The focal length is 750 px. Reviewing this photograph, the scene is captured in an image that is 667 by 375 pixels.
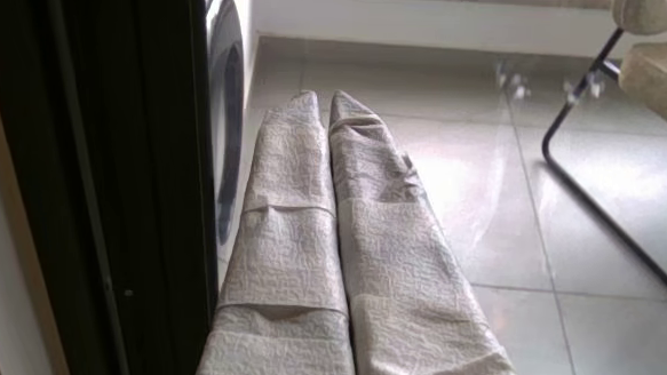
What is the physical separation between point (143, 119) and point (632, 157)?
166.5cm

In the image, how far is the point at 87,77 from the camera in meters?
0.47

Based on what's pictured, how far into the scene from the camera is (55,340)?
56.7 cm

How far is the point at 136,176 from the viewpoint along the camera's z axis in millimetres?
535

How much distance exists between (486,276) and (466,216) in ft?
0.59

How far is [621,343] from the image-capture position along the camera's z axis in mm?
1536

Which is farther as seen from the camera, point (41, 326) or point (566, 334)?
point (566, 334)

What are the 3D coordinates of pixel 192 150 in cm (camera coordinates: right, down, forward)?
(-10.2, -2.5, 52.5)

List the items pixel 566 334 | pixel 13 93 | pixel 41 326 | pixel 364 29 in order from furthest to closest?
pixel 364 29 > pixel 566 334 > pixel 41 326 > pixel 13 93

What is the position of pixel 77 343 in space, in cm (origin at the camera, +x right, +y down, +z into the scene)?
(-20.4, 12.4, 57.6)

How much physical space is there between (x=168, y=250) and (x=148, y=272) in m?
0.03

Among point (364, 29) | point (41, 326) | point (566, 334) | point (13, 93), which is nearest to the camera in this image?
point (13, 93)

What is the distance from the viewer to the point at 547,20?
211.8 cm

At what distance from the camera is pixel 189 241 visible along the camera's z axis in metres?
0.59

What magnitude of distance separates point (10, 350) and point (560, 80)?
191.6cm

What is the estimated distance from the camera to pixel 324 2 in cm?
207.9

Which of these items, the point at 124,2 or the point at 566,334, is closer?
the point at 124,2

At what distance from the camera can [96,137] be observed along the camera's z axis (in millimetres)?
508

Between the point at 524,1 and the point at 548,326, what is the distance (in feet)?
3.10

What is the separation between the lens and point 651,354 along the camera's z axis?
152.3 cm

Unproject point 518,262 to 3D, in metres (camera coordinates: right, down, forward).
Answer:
(0.393, 0.164, 1.676)

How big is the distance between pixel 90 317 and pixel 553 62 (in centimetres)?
189.2
